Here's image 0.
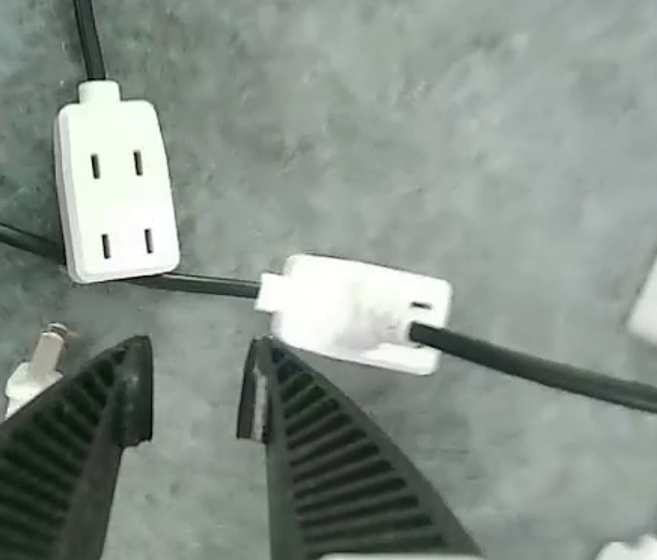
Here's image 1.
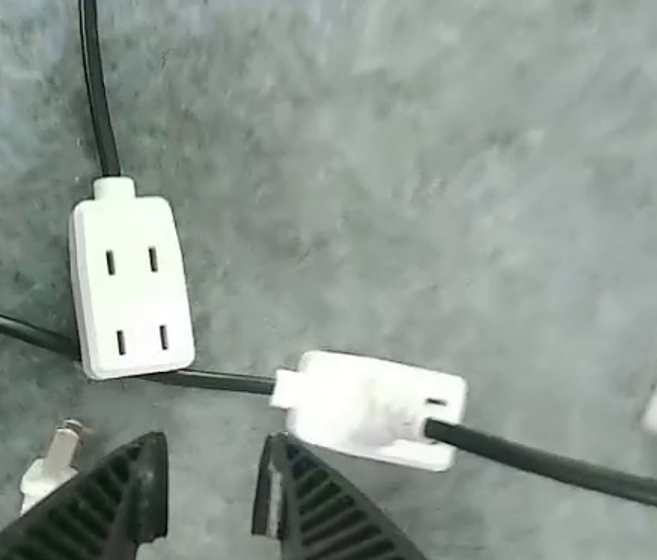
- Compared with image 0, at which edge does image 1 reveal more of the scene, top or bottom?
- top
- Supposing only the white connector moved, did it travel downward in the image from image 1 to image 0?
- no
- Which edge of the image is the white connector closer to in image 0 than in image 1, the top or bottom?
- top
